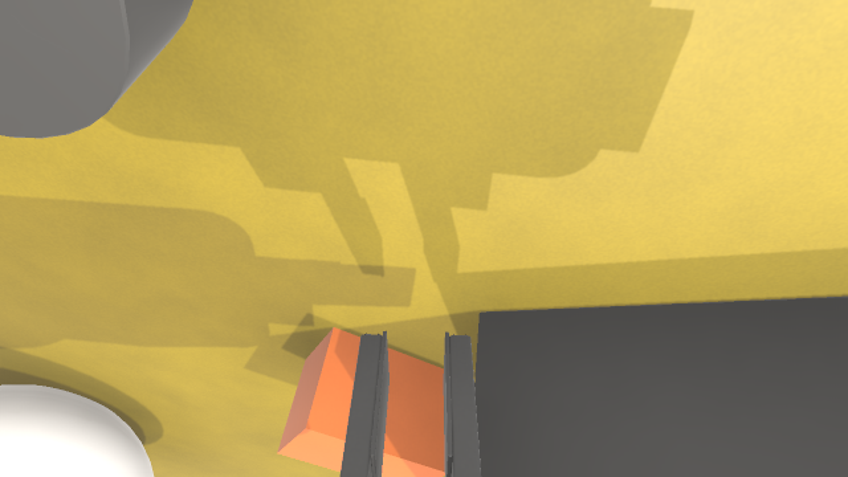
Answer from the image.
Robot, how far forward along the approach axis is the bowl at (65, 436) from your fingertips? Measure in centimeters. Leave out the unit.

3.3

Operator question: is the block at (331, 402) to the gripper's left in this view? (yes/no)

Yes.

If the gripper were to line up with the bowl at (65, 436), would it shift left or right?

left

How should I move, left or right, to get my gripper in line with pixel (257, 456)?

left

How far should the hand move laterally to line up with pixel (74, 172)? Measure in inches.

left by 3.0

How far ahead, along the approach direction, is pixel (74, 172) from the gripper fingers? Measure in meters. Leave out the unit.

0.025

